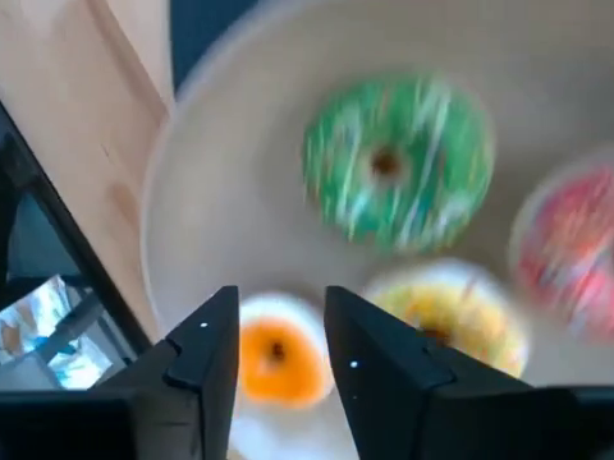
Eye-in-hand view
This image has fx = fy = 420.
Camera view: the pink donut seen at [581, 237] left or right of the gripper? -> Easy: right.
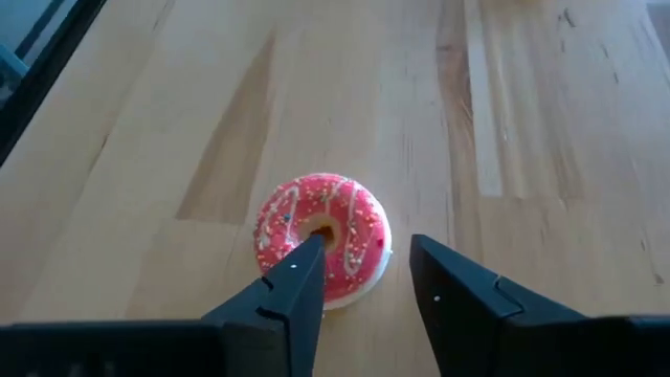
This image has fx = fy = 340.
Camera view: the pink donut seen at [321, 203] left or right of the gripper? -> Easy: left.
